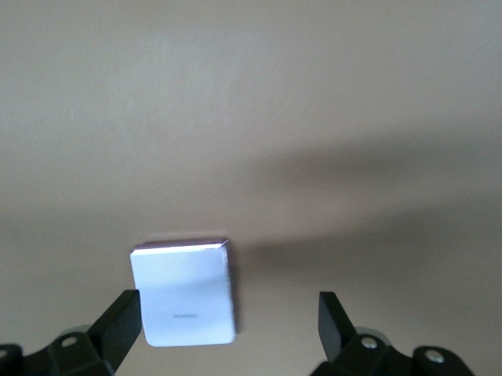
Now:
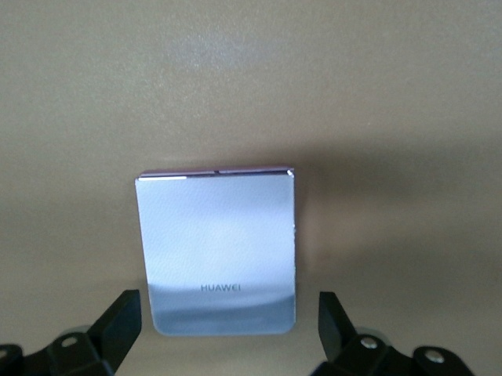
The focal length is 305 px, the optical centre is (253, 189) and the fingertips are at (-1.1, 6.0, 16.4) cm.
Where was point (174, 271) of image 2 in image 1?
[156, 306]
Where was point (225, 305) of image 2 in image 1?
[189, 326]
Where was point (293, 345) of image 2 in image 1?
[240, 349]
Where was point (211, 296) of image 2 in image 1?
[180, 321]
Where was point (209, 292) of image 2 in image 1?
[179, 319]
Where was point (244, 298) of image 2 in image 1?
[201, 322]
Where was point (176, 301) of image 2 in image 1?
[159, 324]
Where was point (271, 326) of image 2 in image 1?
[220, 339]
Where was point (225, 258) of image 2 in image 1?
[187, 298]
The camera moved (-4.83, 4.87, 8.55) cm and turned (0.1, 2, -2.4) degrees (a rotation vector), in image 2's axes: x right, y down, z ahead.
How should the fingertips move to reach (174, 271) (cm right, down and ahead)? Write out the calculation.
Match in image 1: (156, 306)
Lens distortion: small
Without the rotation = (156, 306) rotated by (-0.1, -2, 2.4) degrees = (139, 304)
Parallax in x = 139 - 174 = -35 px
Pixels from centre = 139 - 253 = -114 px
Depth = (focal length × move right - pixels from centre × move ahead) / parallax = (305 × (-4.83) - (-114) × 8.55) / (-35) = (-1473.15 - (-974.7)) / (-35) = -498.45 / (-35) = 14.2 cm
Right of the camera = (x - centre x) × depth / focal length = (174 - 253) × 14.2 / 305 = -3.7 cm
Down from the camera = (y - centre y) × depth / focal length = (271 - 189) × 14.2 / 305 = 3.8 cm
Offset = (right, down, depth) - fingertips = (-3.7, 3.8, 14.2) - (-1.1, 6.0, 16.4) = (-2.6, -2.2, -2.2) cm
Between the fingers? no
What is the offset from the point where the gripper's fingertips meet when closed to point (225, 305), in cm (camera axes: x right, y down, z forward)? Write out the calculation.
Match in image 1: (189, 326)
Lens distortion: small
Without the rotation = (189, 326) rotated by (-0.1, -2, 2.4) degrees = (172, 325)
Parallax in x = 172 - 225 = -53 px
Pixels from centre = 172 - 253 = -81 px
Depth = (focal length × move right - pixels from centre × move ahead) / parallax = (305 × (-4.83) - (-81) × 8.55) / (-53) = (-1473.15 - (-692.55)) / (-53) = -780.6 / (-53) = 14.7 cm
Right of the camera = (x - centre x) × depth / focal length = (225 - 253) × 14.7 / 305 = -1.3 cm
Down from the camera = (y - centre y) × depth / focal length = (305 - 189) × 14.7 / 305 = 5.6 cm
Offset = (right, down, depth) - fingertips = (-1.3, 5.6, 14.7) - (-1.1, 6.0, 16.4) = (-0.2, -0.4, -1.7) cm
Between the fingers? yes
